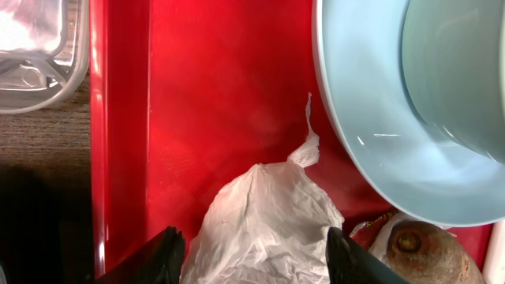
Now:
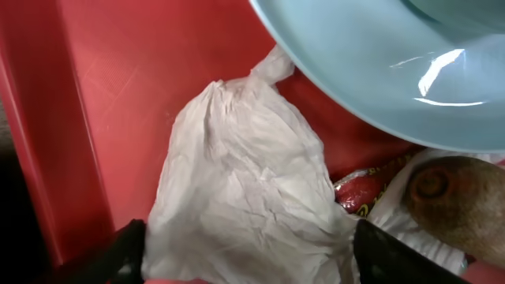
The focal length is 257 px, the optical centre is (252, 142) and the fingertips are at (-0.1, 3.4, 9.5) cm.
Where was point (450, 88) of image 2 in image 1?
[424, 170]
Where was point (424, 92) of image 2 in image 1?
[410, 170]
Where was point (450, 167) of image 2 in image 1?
[423, 232]
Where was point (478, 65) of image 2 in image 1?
[444, 158]
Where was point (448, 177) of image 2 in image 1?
[421, 239]
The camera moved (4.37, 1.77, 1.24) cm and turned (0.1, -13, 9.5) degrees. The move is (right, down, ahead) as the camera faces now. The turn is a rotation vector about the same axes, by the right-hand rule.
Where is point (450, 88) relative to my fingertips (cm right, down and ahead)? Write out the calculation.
In image 1: (424, 170)
Lens distortion: small
Corrected for the turn = (424, 170) rotated by (-0.1, 13, -9.5) degrees = (529, 136)
Shift in x = 529 - 450 = 79 px
Pixels from centre = 529 - 252 = 277 px
Depth = (focal length · move right - pixels from centre · move ahead) / shift = (257 · 4.37 - 277 · 1.24) / 79 = (1123.09 - 343.48) / 79 = 779.61 / 79 = 9.9 cm
Right of the camera = (x - centre x) · depth / focal length = (450 - 252) · 9.9 / 257 = 7.6 cm
Down from the camera = (y - centre y) · depth / focal length = (88 - 142) · 9.9 / 257 = -2.1 cm
Offset = (right, down, depth) - fingertips = (7.6, -2.1, 9.9) - (-0.1, 3.4, 9.5) = (7.7, -5.5, 0.4) cm
Would the fingertips close on that exact spot? no
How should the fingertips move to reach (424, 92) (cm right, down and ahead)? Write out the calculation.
In image 1: (410, 170)
Lens distortion: small
Corrected for the turn = (410, 170) rotated by (-0.1, 13, -9.5) degrees = (508, 139)
Shift in x = 508 - 424 = 84 px
Pixels from centre = 508 - 252 = 256 px
Depth = (focal length · move right - pixels from centre · move ahead) / shift = (257 · 4.37 - 256 · 1.24) / 84 = (1123.09 - 317.44) / 84 = 805.65 / 84 = 9.6 cm
Right of the camera = (x - centre x) · depth / focal length = (424 - 252) · 9.6 / 257 = 6.4 cm
Down from the camera = (y - centre y) · depth / focal length = (92 - 142) · 9.6 / 257 = -1.9 cm
Offset = (right, down, depth) - fingertips = (6.4, -1.9, 9.6) - (-0.1, 3.4, 9.5) = (6.5, -5.3, 0.1) cm
Would the fingertips close on that exact spot? no
